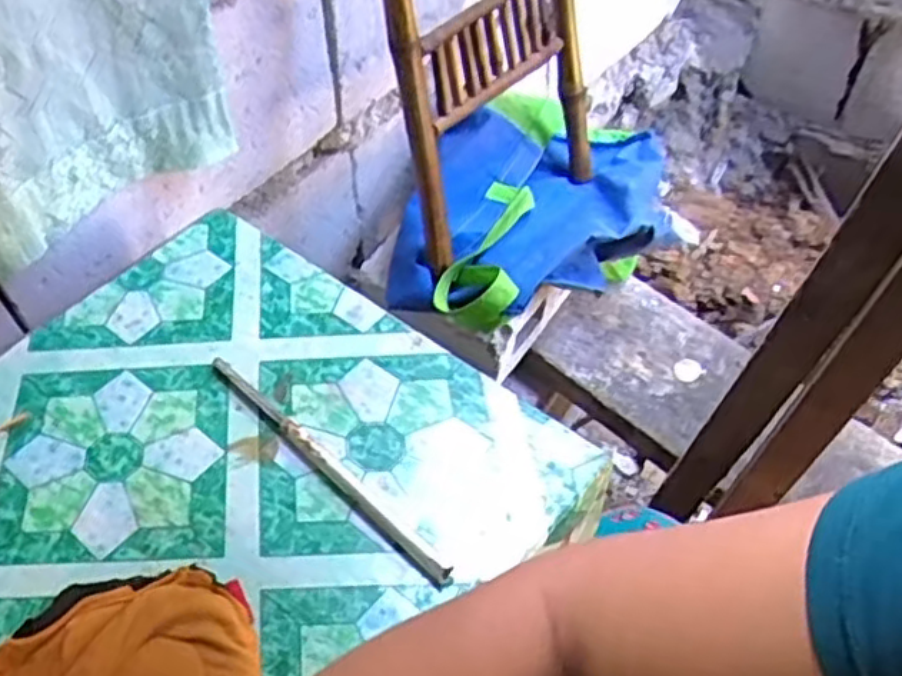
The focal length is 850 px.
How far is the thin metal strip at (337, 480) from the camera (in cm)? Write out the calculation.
Opposite edges: (214, 359), (450, 582)
Actual span ≈ 21.6 cm
Apparent span = √((450 − 214)² + (582 − 359)²) = 325 px
Depth = focal length × actual span ÷ apparent span = 850 × 21.6 ÷ 325 = 56.5 cm
